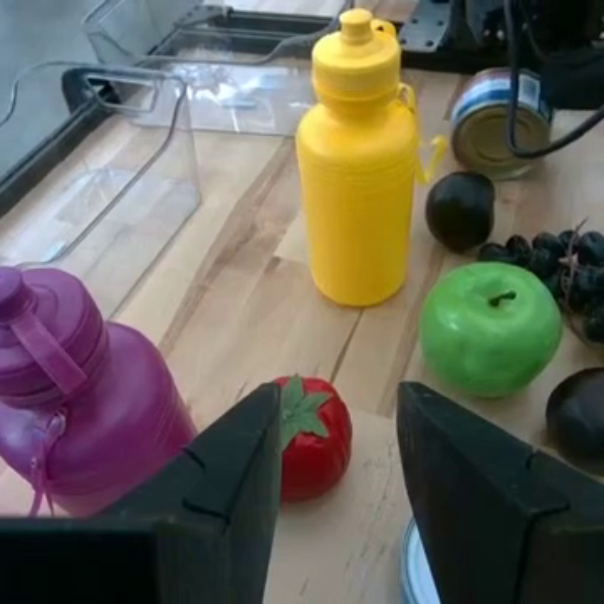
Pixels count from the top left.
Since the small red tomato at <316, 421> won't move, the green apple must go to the left in the image to meet it.
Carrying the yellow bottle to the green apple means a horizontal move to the right in the frame.
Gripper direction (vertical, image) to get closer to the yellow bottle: up.
